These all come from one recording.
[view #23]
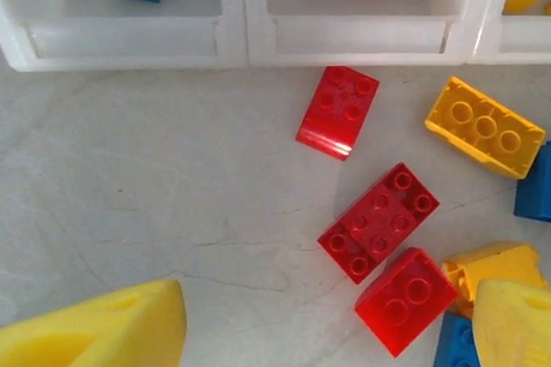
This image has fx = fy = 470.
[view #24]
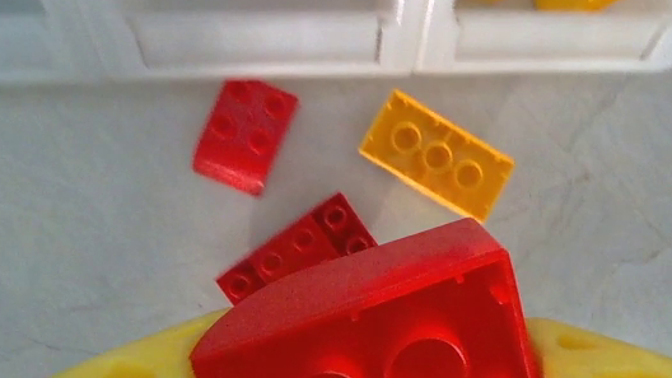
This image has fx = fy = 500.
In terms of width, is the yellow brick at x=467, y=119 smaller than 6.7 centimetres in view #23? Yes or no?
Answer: Yes
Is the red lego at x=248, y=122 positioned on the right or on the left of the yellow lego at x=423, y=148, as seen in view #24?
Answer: left
